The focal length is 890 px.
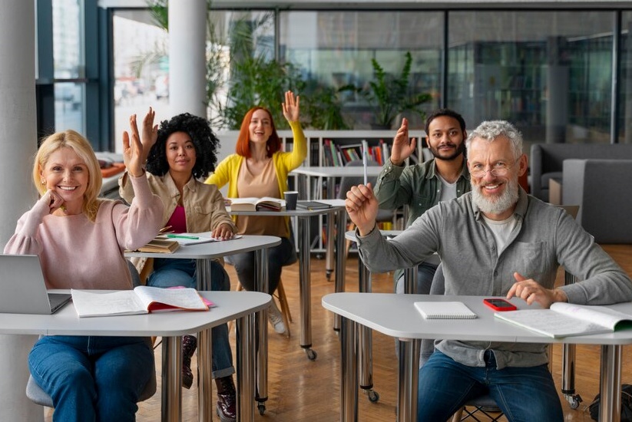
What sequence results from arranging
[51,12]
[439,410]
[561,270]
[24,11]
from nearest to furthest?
[439,410], [24,11], [561,270], [51,12]

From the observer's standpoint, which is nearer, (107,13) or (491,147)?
(491,147)

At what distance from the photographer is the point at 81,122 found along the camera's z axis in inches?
382

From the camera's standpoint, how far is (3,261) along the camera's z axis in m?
2.45

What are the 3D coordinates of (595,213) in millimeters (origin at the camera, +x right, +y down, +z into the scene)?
(2665, 26, 8461)

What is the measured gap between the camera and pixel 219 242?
3738 millimetres

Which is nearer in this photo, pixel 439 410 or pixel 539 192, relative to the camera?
pixel 439 410

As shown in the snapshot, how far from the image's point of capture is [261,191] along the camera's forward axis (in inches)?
206

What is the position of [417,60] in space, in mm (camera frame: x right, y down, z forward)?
(1202, -1780, 10523)

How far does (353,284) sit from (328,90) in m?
4.14

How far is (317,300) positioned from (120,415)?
12.2 ft

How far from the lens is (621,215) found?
8.45 m

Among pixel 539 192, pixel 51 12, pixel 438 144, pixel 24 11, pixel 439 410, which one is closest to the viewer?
pixel 439 410

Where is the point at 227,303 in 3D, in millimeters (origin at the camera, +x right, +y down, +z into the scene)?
(-261, 274, 2625)

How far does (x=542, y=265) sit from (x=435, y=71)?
8100 millimetres

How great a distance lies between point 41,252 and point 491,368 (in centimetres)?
149

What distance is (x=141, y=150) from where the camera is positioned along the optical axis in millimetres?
3016

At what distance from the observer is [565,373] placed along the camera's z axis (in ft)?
13.3

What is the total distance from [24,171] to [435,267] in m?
1.79

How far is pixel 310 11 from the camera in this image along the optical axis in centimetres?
1034

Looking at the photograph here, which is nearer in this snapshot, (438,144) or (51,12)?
(438,144)

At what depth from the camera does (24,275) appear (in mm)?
2461

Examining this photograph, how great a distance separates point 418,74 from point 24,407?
25.9 feet
